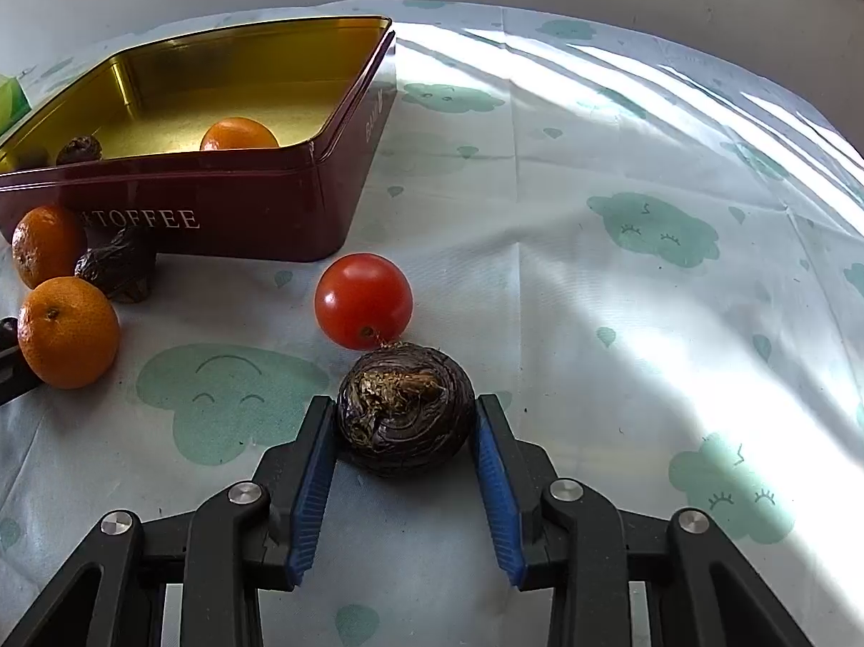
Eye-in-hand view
Q: How wide is the wrinkled brown fruit at column 403, row 417, so I know how far to open the claw? Tell me briefly.
A: The wrinkled brown fruit at column 403, row 417: about 0.037m.
Q: In this picture, how far from the camera is the wrinkled brown fruit at column 403, row 417? Tell me briefly.
A: Estimated at 0.105m.
Q: How far away from the viewer does the red tomato at column 363, row 299 sit? Tell me briefly.
A: 0.128m from the camera.
